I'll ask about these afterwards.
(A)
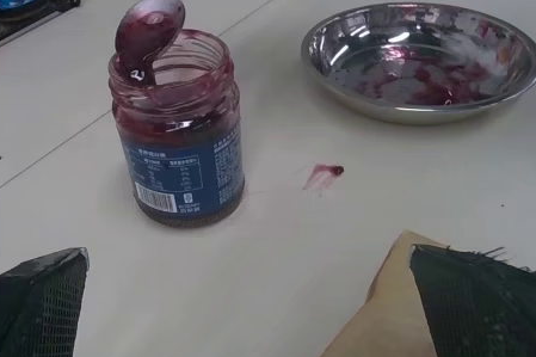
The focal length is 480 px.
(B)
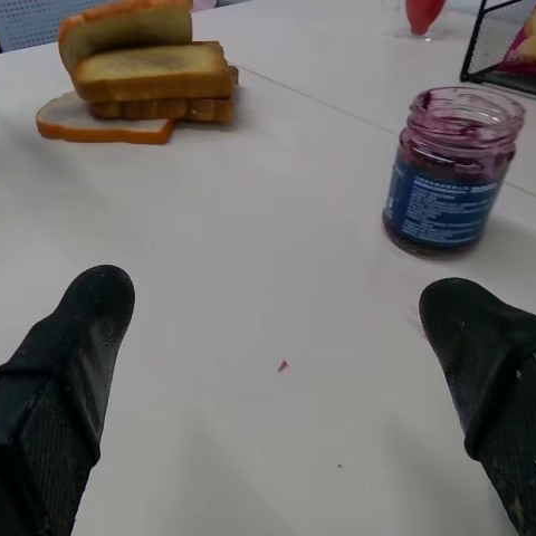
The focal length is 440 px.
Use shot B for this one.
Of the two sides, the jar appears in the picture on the right.
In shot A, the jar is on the left.
